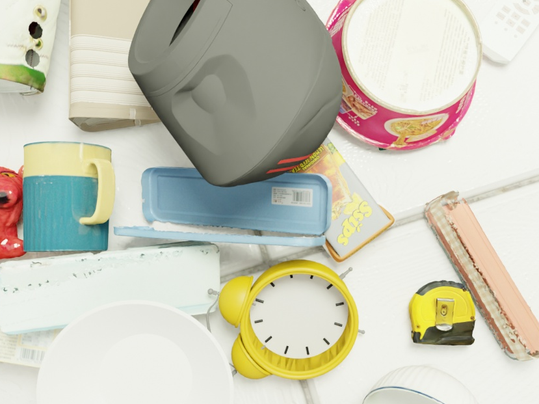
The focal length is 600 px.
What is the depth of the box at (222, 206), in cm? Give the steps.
Opposite edges: (113, 229), (325, 240)
Real size ≈ 20.5 cm
Size in the image = sqrt((325 - 113)^2 + (240 - 229)^2) = 212 px
Distance = focal length * real size / size in the image = 600 * 20.5 / 212 = 58.0 cm
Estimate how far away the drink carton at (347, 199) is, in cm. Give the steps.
Opposite edges: (299, 164), (365, 245)
Real size ≈ 10.8 cm
Size in the image = sqrt((365 - 299)^2 + (245 - 164)^2) = 104 px
Distance = focal length * real size / size in the image = 600 * 10.8 / 104 = 62.3 cm
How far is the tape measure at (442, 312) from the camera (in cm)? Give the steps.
Opposite edges: (409, 312), (475, 312)
Real size ≈ 6.7 cm
Size in the image = 475 - 409 = 66 px
Distance = focal length * real size / size in the image = 600 * 6.7 / 66 = 60.9 cm
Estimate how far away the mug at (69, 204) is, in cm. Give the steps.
Opposite edges: (68, 141), (68, 251)
Real size ≈ 10.9 cm
Size in the image = 251 - 141 = 110 px
Distance = focal length * real size / size in the image = 600 * 10.9 / 110 = 59.5 cm
